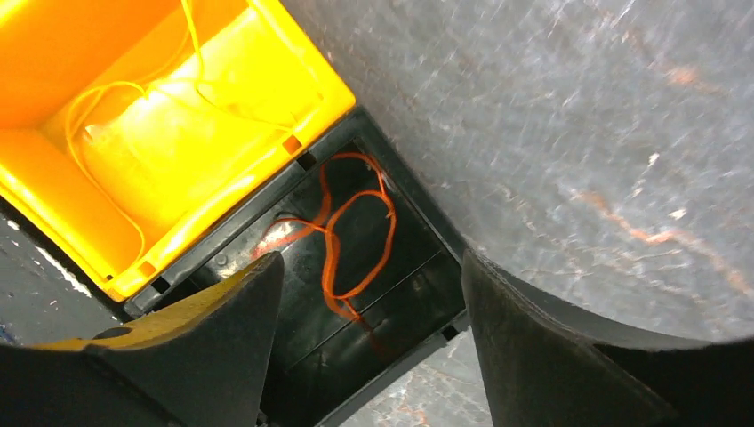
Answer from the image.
### The gripper needs to line up with the yellow bin near [124, 184]; what side-to-side move does that take? [centimetres] Round it.
16 centimeters left.

### Robot, how far forward along the gripper's axis is the yellow bin near [124, 184] from your fingertips? [centimetres] Round it.
8 centimeters.

